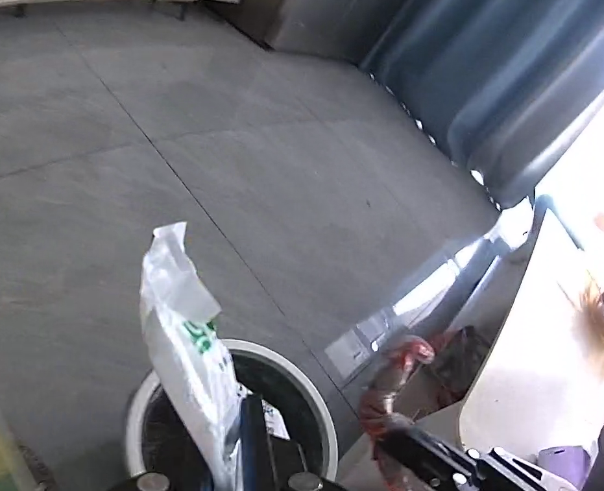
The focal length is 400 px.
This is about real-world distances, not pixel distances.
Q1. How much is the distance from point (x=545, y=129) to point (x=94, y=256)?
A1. 219.8 centimeters

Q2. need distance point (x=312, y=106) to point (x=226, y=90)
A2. 42.0 centimeters

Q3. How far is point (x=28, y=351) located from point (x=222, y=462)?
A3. 63.7 centimeters

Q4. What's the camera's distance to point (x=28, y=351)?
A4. 53.4 centimeters

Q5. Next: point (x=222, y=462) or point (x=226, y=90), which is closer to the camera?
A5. point (x=222, y=462)

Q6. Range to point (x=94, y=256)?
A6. 71.4 centimeters

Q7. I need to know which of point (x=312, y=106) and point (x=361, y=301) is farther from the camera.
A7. point (x=312, y=106)

